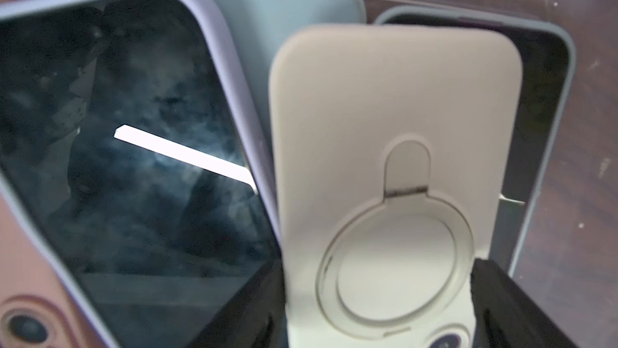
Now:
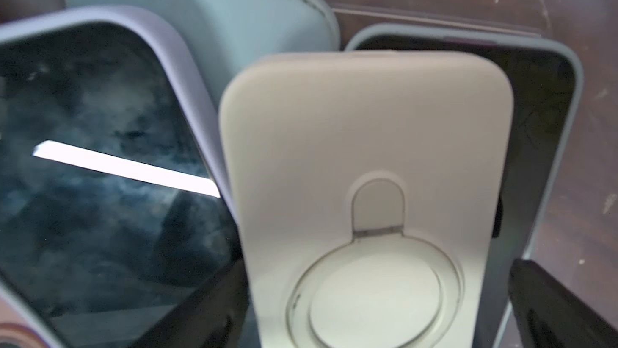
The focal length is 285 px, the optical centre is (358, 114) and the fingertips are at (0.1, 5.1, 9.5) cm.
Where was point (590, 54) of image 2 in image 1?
[581, 34]
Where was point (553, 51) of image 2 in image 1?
[549, 31]
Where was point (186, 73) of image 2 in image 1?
[225, 44]
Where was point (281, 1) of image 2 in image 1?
out of view
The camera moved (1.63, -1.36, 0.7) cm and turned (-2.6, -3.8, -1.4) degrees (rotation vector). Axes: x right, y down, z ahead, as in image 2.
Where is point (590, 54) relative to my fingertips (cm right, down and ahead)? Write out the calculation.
Match in image 1: (581, 34)
Lens distortion: small
Corrected for the turn = (581, 34) rotated by (2.6, 3.8, 1.4) degrees = (619, 21)
Shift in y = 21 - 54 = -33 px
Pixels from centre = 21 - 114 = -93 px
Depth = (focal length × move down - pixels from centre × move ahead) / shift = (285 × (-1.36) - (-93) × 0.7) / (-33) = (-387.6 - (-65.1)) / (-33) = -322.5 / (-33) = 9.8 cm
Right of the camera ≈ 8.0 cm
Down from the camera ≈ -1.9 cm
Offset = (right, down, depth) - fingertips = (8.0, -1.9, 9.8) - (0.1, 5.1, 9.5) = (7.9, -7.0, 0.3) cm
Between the fingers? no
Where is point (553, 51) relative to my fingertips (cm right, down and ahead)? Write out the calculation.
Match in image 1: (549, 31)
Lens distortion: small, but non-square pixels can throw off triangulation
Depth by eye ≈ 9.4 cm
Right of the camera = (x - centre x) × depth / focal length = (553 - 358) × 9.4 / 285 = 6.4 cm
Down from the camera = (y - centre y) × depth / focal length = (51 - 114) × 9.4 / 285 = -2.1 cm
Offset = (right, down, depth) - fingertips = (6.4, -2.1, 9.4) - (0.1, 5.1, 9.5) = (6.3, -7.2, -0.1) cm
Between the fingers? no
